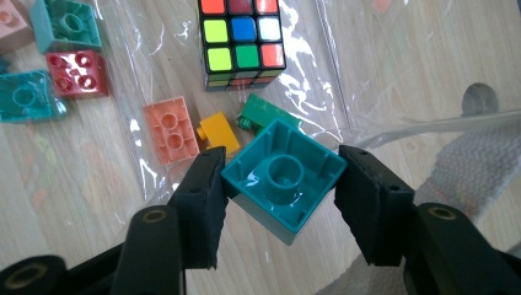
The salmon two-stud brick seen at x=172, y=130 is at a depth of 203 mm.
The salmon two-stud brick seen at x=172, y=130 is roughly 31 mm across.
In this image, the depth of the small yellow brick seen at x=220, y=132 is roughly 201 mm.
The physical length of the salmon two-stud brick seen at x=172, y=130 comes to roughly 46 mm.
